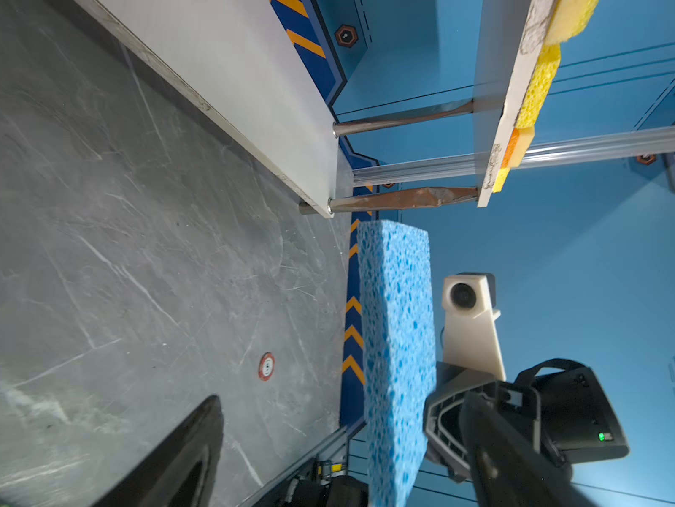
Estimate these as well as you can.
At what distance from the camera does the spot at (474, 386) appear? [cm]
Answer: 19.4 centimetres
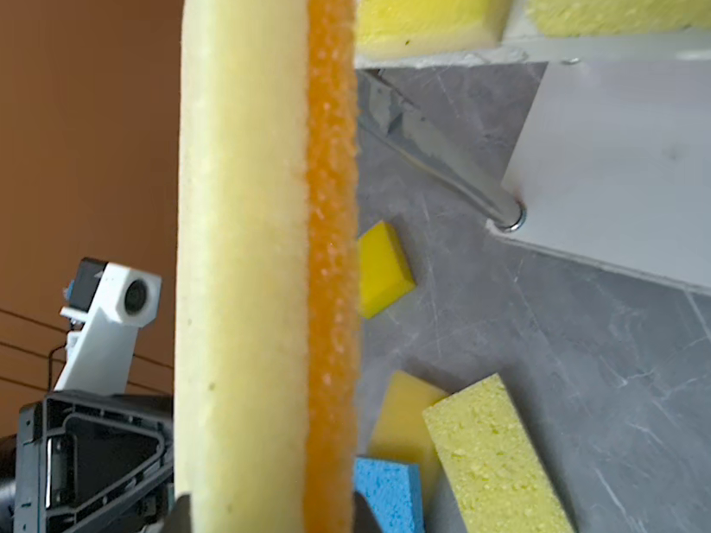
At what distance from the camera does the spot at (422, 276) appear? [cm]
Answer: 66.8 centimetres
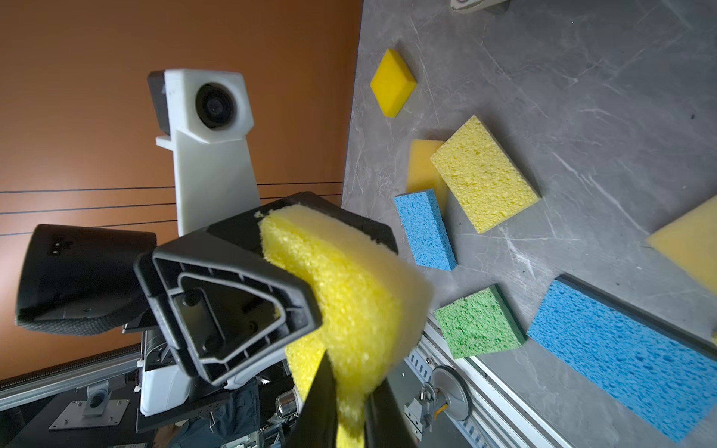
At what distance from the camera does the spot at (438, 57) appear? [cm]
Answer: 38.8 centimetres
